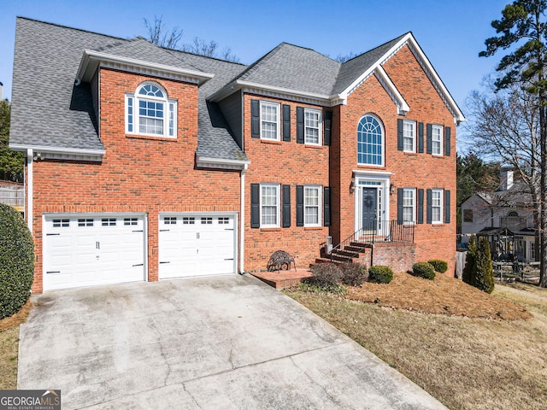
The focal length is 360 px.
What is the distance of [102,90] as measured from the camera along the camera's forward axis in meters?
11.5

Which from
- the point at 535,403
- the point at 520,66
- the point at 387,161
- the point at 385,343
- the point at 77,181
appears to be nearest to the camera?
the point at 535,403

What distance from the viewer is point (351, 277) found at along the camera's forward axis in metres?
13.0

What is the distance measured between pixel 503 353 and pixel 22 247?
12227 mm

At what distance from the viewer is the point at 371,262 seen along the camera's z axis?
14438 mm

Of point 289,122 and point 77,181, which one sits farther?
point 289,122

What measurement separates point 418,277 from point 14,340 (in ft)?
44.7

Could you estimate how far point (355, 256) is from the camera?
47.3 ft

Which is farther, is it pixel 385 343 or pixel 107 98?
pixel 107 98

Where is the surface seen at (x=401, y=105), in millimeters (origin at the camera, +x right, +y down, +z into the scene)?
(5991, -4669, 17078)

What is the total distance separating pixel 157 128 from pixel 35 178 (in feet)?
12.9

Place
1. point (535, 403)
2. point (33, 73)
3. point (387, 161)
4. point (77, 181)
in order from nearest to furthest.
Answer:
point (535, 403) → point (77, 181) → point (33, 73) → point (387, 161)

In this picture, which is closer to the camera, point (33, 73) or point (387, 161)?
point (33, 73)

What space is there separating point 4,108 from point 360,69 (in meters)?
35.9

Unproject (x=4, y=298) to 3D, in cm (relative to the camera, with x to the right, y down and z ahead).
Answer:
(-623, 217, 844)

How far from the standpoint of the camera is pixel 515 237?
34906mm

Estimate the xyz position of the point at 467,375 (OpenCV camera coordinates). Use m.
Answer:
(4.02, 3.54, 7.56)

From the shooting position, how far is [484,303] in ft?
43.6

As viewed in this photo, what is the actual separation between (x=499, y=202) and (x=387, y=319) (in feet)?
70.7

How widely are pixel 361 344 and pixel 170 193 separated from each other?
7757mm

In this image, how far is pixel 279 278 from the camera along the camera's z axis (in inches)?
501

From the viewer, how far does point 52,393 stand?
601cm

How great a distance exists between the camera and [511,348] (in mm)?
9430
